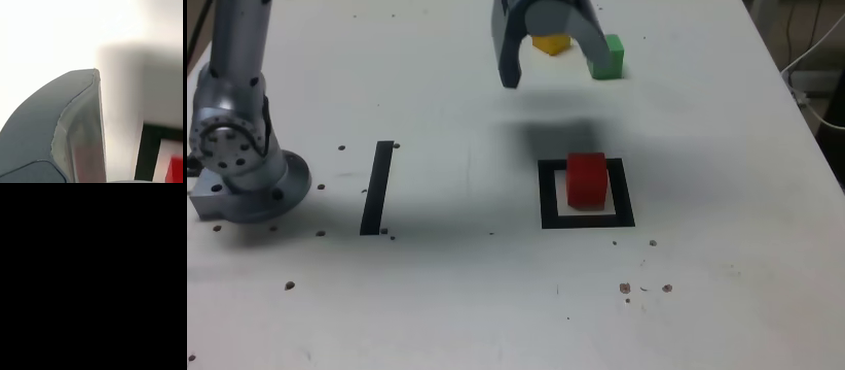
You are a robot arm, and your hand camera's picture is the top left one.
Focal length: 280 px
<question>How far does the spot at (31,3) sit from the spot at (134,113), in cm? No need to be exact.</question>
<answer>~12 cm</answer>
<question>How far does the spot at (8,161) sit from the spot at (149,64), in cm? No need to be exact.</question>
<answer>~16 cm</answer>
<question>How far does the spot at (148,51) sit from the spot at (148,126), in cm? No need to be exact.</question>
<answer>~7 cm</answer>
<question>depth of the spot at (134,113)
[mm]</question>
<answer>Its depth is about 238 mm.</answer>
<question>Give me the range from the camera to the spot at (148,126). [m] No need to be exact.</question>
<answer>I'd estimate 0.24 m.</answer>
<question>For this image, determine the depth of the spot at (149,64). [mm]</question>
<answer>Close to 214 mm.</answer>
